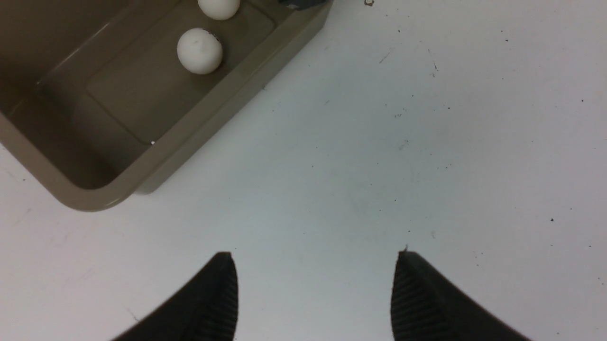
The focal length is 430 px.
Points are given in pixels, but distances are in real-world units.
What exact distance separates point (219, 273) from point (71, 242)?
0.322 metres

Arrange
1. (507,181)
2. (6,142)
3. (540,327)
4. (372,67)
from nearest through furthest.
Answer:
(6,142) < (540,327) < (507,181) < (372,67)

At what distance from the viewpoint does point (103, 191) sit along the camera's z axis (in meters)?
0.283

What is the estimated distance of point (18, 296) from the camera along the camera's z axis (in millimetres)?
351

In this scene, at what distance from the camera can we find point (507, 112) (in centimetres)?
39.7

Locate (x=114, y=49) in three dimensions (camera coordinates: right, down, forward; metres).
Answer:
(-0.190, -0.127, 0.429)

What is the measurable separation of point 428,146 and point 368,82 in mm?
85

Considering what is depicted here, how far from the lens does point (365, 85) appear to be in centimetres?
41.1

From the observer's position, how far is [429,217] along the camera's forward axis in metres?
0.366

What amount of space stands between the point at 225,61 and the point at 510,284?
1.061ft

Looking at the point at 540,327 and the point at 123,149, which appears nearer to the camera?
the point at 540,327

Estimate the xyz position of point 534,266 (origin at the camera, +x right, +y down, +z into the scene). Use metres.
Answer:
(0.186, 0.074, 0.350)

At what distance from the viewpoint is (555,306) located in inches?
13.36

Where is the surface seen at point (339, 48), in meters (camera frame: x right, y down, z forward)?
(0.033, -0.127, 0.426)

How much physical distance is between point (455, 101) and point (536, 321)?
200 millimetres

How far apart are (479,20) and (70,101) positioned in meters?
0.408

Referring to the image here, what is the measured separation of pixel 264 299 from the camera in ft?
1.135

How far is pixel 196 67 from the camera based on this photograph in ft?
1.273

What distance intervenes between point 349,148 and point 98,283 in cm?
24.1

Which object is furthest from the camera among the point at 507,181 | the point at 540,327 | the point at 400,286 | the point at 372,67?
the point at 372,67

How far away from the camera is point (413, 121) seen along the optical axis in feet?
1.302

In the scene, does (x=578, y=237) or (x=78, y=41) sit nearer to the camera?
(x=578, y=237)
